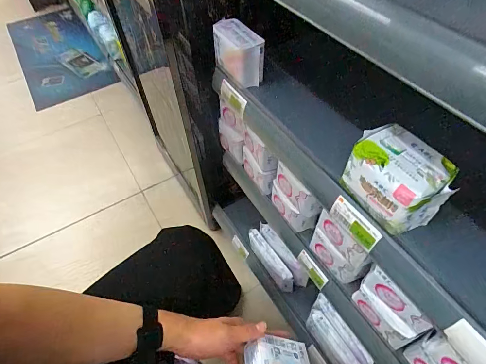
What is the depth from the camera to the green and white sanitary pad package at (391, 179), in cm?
40.2
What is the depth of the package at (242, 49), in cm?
58.6
